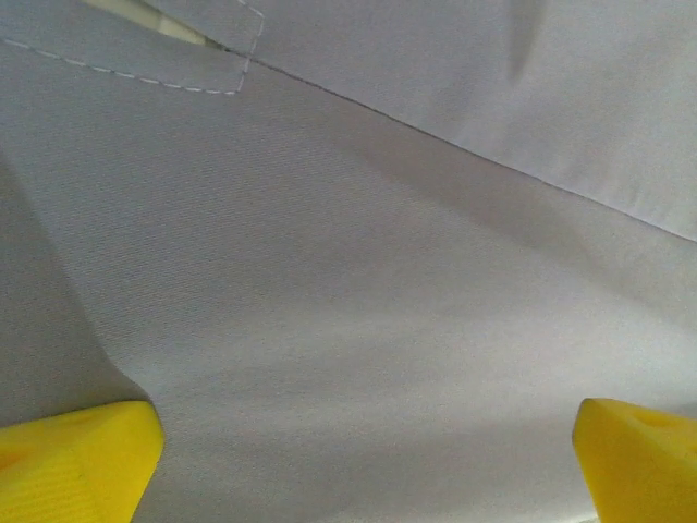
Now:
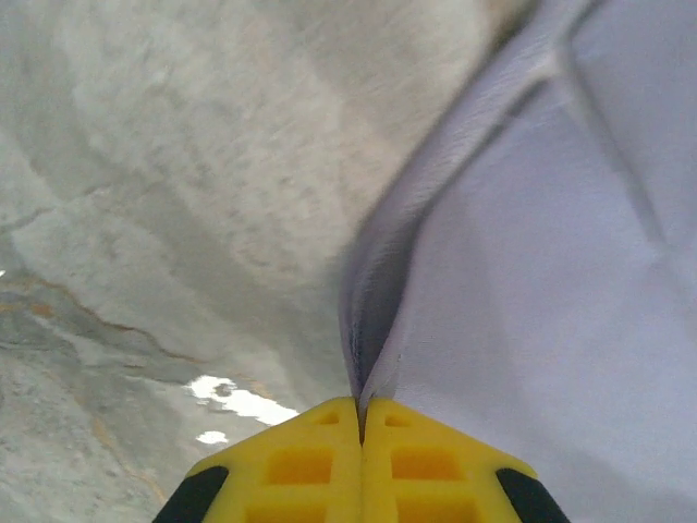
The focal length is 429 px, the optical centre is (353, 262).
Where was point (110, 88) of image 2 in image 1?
out of view
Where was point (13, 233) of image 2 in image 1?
out of view
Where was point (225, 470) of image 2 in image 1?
on the gripper
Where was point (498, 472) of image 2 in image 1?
on the gripper
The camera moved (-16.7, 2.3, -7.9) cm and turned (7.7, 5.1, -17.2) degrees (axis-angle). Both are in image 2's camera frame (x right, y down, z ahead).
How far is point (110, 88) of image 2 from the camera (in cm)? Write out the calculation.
Match in image 1: out of view, so can't triangulate
Depth: about 8.5 cm
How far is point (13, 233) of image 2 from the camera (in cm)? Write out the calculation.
Match in image 1: out of view, so can't triangulate
Depth: about 8.5 cm
